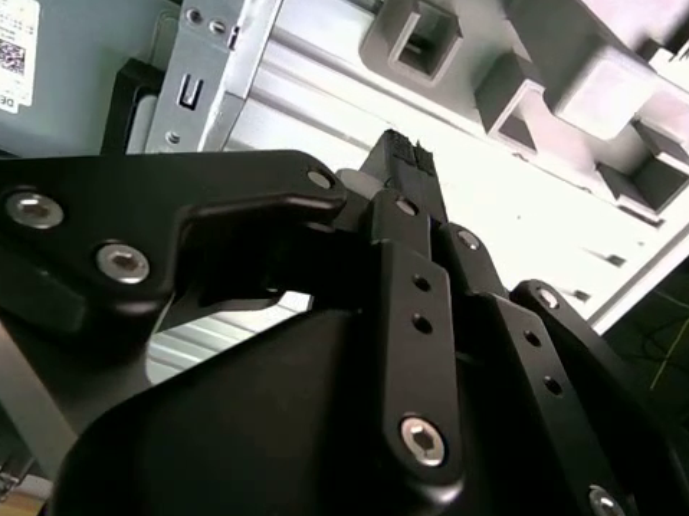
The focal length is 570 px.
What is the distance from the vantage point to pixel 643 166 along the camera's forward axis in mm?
367

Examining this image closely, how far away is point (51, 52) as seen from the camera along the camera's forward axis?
0.187 meters

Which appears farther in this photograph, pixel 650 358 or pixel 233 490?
pixel 650 358

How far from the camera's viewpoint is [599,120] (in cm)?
20.4

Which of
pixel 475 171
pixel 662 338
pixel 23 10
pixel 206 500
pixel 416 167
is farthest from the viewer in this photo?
pixel 662 338

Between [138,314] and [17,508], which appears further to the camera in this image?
[17,508]

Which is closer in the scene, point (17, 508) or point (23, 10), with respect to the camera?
point (23, 10)

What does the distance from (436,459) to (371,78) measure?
31.0cm

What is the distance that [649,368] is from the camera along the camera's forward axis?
1.645 m

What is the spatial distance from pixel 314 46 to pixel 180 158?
259mm

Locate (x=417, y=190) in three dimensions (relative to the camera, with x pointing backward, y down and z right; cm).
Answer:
(-14.6, -1.7, 1.9)

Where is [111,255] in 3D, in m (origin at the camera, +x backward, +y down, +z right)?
(-0.076, 0.000, -0.031)

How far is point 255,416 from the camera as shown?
0.231ft

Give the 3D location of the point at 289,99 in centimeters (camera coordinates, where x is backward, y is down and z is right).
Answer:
(-35.9, -9.9, -3.4)

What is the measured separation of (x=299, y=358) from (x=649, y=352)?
5.859 feet

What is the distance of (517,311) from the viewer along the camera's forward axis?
111mm

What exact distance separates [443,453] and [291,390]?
22mm

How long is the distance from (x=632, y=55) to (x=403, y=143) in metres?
0.094

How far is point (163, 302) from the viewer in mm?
76

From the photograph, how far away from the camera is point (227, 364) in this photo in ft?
0.248

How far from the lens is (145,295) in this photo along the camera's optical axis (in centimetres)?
7.4

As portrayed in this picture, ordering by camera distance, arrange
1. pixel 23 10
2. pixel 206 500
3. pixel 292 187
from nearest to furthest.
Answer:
pixel 206 500
pixel 292 187
pixel 23 10
